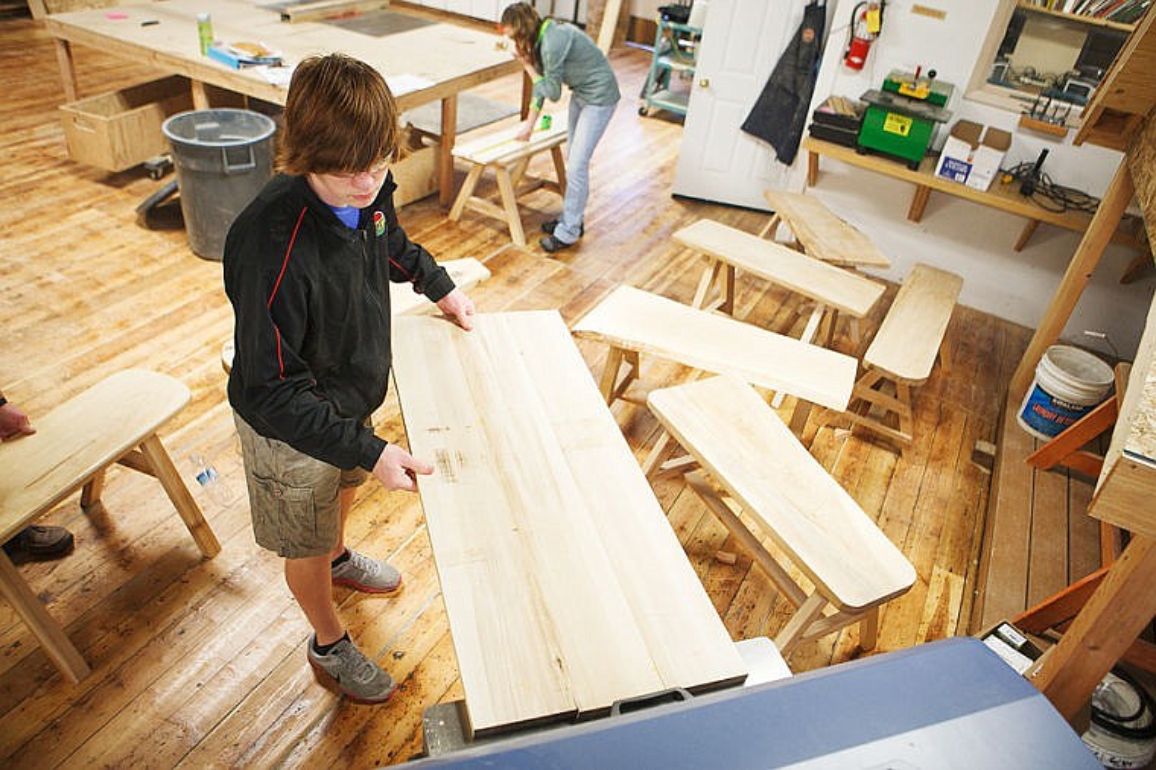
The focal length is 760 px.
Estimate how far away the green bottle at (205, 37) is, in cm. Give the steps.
Edge pixels: (203, 13), (208, 55)
Physical size ≈ 21.3 cm
Size in pixels = √((208 - 203)² + (55 - 13)²) = 42 px
Depth = focal length × physical size / size in pixels = 760 × 21.3 / 42 = 385.4 cm
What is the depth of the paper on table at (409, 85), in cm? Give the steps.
Edge pixels: (388, 86), (435, 82)
Physical size ≈ 24.1 cm
Size in pixels = √((435 - 388)² + (86 - 82)²) = 47 px
Depth = focal length × physical size / size in pixels = 760 × 24.1 / 47 = 389.7 cm
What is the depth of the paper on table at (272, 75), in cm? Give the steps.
Edge pixels: (254, 68), (290, 81)
Physical size ≈ 18.7 cm
Size in pixels = √((290 - 254)² + (81 - 68)²) = 38 px
Depth = focal length × physical size / size in pixels = 760 × 18.7 / 38 = 374.0 cm
